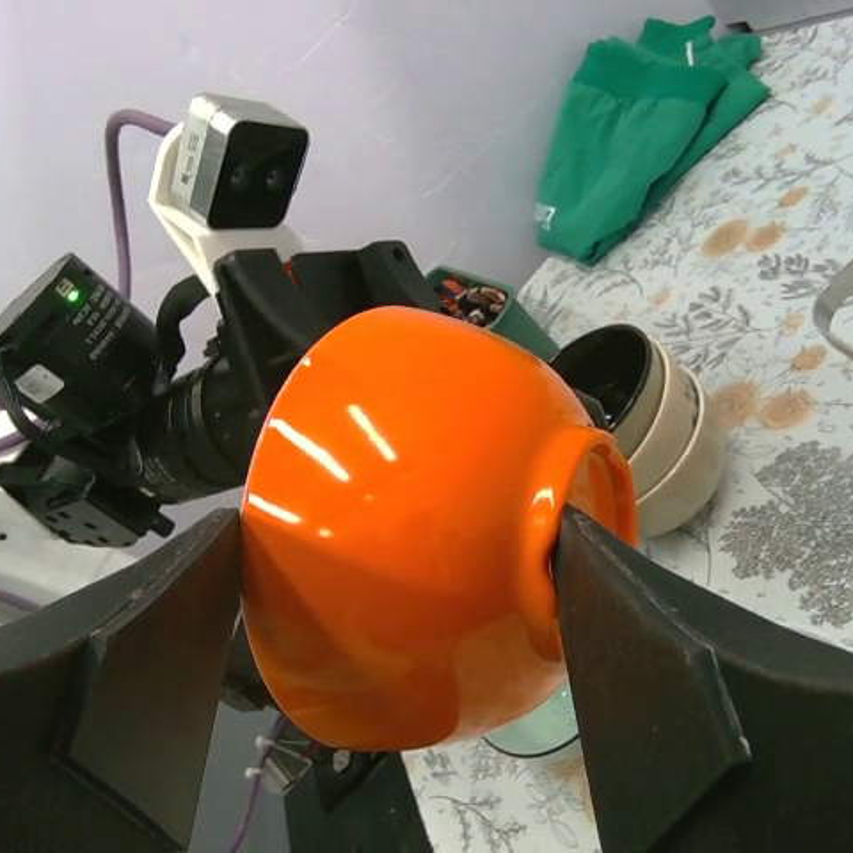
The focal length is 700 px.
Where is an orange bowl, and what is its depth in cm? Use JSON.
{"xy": [423, 452], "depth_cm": 14.3}
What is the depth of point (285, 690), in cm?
15.1
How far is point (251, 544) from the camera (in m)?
0.149
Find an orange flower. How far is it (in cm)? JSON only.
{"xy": [786, 409], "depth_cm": 42.3}
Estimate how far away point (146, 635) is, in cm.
9.1
